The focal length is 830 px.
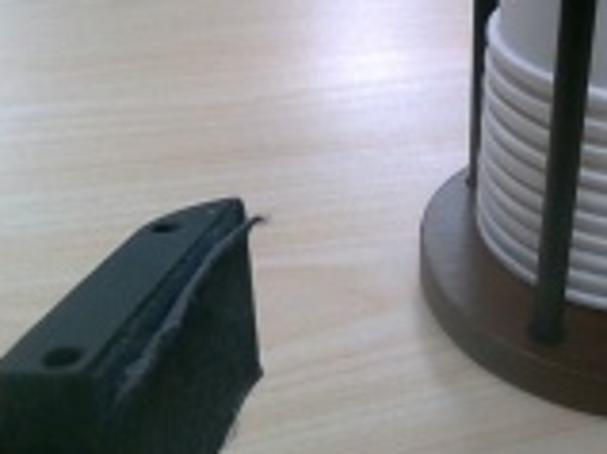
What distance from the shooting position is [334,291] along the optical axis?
21.7 centimetres

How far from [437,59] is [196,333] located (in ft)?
0.903

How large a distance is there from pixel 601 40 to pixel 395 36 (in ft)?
0.704

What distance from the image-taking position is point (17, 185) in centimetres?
26.8

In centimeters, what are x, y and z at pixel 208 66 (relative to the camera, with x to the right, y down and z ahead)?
(-3.6, -6.4, 33.9)

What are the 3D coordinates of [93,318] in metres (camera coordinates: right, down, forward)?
(-0.017, 0.008, 0.075)

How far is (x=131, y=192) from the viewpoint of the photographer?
26.1 centimetres

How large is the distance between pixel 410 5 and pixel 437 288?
0.767 feet

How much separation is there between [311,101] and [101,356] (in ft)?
0.815

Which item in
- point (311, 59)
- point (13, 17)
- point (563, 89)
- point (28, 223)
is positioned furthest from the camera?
point (13, 17)

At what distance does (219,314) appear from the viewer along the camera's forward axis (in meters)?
0.091

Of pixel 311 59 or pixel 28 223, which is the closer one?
pixel 28 223

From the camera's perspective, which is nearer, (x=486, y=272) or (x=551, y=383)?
(x=551, y=383)

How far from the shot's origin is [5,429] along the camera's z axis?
0.069 metres

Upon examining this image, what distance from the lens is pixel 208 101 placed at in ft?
1.025

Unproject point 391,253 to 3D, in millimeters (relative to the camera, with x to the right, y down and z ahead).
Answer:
(25, 7, 228)

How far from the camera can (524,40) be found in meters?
0.169

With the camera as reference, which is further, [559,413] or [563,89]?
[559,413]

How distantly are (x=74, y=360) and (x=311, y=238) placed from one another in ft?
0.551

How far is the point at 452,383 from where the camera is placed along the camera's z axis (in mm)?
186

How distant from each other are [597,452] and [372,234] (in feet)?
0.306

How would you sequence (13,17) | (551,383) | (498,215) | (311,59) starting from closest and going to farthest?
(551,383)
(498,215)
(311,59)
(13,17)

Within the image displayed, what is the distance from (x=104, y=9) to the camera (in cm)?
39.7
